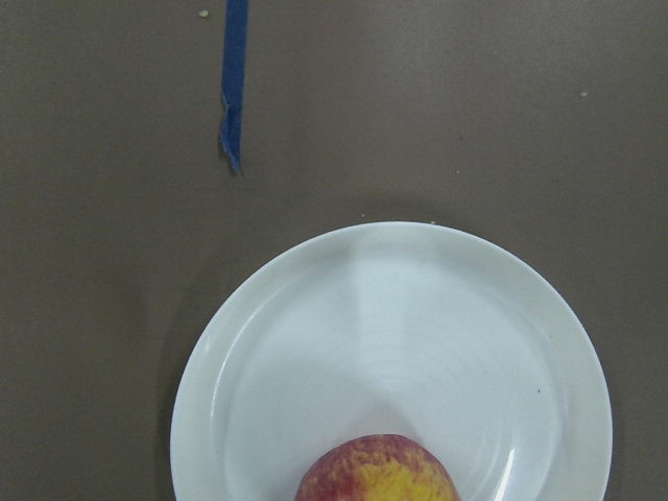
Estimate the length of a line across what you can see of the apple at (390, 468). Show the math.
True span: about 5.3 cm
Opposite edges: (310, 468), (444, 468)
Span in the image = 444 - 310 = 134 px
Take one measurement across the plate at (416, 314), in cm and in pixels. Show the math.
True span: about 16.9 cm
Opposite edges: (188, 361), (599, 361)
Span in the image = 599 - 188 = 411 px
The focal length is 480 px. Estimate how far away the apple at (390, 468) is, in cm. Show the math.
Distance = focal length * true span / span in the image = 480 * 5.3 / 134 = 19.0 cm
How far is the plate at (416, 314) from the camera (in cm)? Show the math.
Distance = focal length * true span / span in the image = 480 * 16.9 / 411 = 19.7 cm
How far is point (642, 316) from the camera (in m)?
0.215
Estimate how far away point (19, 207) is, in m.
0.200
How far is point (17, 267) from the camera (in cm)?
20.1
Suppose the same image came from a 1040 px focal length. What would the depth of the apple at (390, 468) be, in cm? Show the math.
Distance = focal length * true span / span in the image = 1040 * 5.3 / 134 = 41.1 cm
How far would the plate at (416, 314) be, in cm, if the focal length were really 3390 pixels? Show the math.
Distance = focal length * true span / span in the image = 3390 * 16.9 / 411 = 139.4 cm
